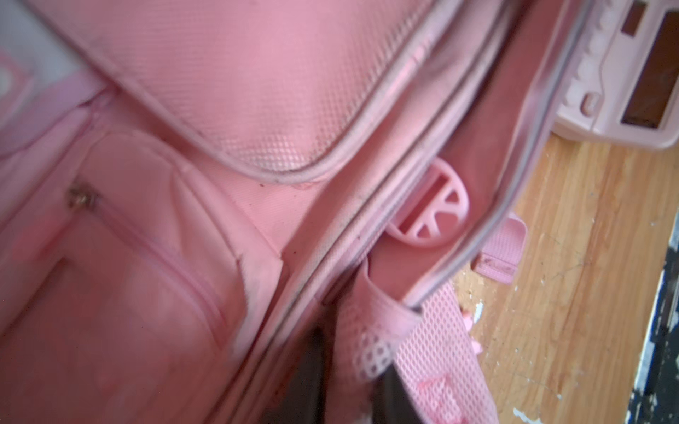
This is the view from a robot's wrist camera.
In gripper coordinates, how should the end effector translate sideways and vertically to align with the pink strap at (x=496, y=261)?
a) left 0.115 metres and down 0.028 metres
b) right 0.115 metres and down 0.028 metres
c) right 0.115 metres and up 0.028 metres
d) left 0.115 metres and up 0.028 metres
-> b) right 0.115 metres and down 0.028 metres
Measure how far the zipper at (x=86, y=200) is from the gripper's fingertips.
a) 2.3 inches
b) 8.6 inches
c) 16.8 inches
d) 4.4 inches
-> d) 4.4 inches
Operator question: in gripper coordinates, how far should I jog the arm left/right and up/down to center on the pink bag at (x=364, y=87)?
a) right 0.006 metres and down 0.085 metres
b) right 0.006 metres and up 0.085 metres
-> b) right 0.006 metres and up 0.085 metres
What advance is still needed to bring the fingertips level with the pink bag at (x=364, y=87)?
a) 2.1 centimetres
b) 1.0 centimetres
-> b) 1.0 centimetres
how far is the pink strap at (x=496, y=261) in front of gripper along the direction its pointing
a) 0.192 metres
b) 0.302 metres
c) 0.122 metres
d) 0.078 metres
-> d) 0.078 metres
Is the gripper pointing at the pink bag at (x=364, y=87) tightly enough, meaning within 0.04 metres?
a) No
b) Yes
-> a) No
